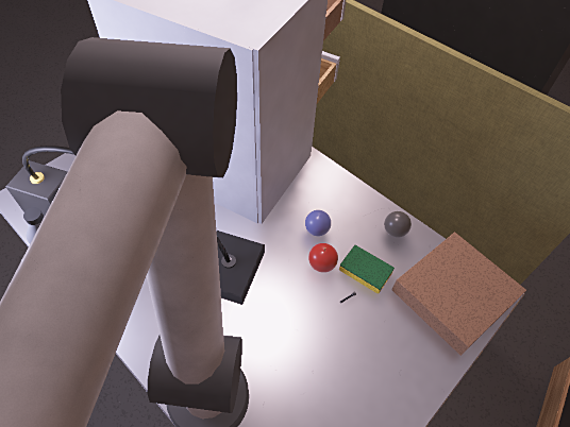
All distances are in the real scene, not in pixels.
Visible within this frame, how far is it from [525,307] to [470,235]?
579 millimetres

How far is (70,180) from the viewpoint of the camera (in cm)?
32.4

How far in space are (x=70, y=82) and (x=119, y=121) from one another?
0.160ft

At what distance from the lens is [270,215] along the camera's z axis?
3.451 ft

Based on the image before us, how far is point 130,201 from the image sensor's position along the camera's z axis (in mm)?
320

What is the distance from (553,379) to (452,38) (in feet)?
4.49

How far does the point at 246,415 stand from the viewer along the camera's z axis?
803 millimetres

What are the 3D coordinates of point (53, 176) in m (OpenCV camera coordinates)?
(-0.467, -0.074, 0.926)

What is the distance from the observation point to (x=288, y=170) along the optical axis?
3.437ft

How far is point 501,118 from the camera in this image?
3.775 ft

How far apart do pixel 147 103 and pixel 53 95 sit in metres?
2.47

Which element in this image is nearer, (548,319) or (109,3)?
(109,3)

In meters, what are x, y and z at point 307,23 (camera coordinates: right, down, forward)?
(0.038, -0.323, 0.795)

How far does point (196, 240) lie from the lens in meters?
0.45

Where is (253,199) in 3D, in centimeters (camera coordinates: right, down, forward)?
(-6.6, -3.0, 97.0)

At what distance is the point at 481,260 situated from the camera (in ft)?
3.11

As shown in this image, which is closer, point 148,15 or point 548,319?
point 148,15

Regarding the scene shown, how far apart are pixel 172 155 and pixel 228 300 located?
2.009ft

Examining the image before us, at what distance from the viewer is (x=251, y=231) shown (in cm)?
102.5

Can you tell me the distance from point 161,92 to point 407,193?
1.32 m
